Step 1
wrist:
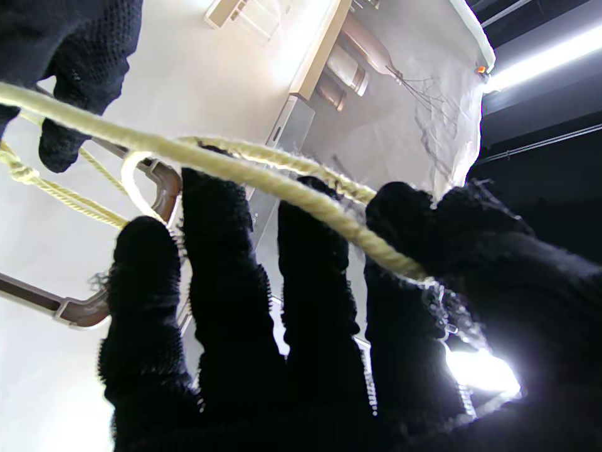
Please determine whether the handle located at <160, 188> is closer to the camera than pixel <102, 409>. Yes
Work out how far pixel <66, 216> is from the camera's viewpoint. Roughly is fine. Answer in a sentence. That's 39 cm.
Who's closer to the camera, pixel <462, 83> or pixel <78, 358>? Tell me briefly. Closer: pixel <78, 358>
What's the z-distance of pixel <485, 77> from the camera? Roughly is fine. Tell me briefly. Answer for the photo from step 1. Estimated at 102 cm.
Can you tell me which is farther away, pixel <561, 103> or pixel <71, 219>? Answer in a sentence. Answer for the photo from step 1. I'd go with pixel <561, 103>.
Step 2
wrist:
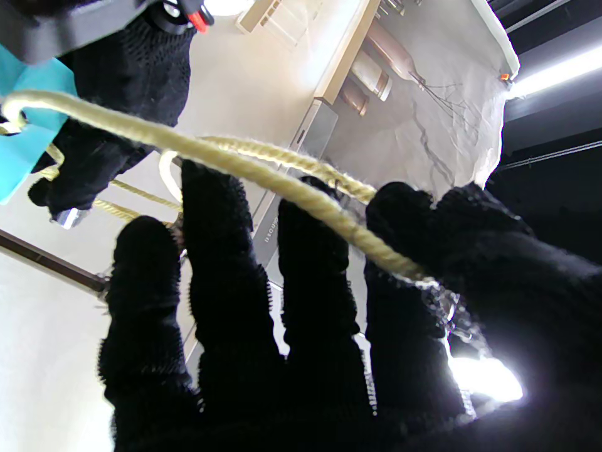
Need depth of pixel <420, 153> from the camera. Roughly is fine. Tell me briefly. 77 cm, roughly.
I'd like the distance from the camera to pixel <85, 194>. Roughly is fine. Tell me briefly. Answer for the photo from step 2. About 18 cm from the camera.
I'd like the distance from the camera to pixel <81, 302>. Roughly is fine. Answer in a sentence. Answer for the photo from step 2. It's 41 cm away.
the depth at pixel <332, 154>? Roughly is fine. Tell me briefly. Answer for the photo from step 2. About 63 cm.
